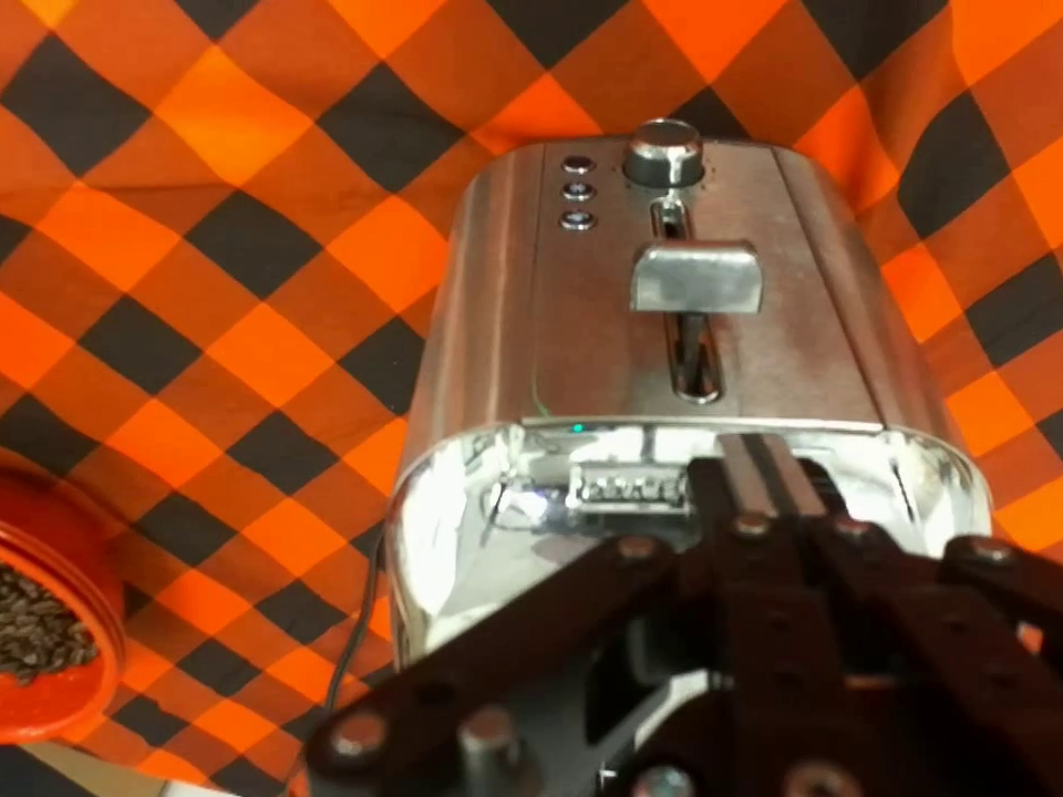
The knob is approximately 0.9 inches in width.
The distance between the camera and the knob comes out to 10.1 inches.
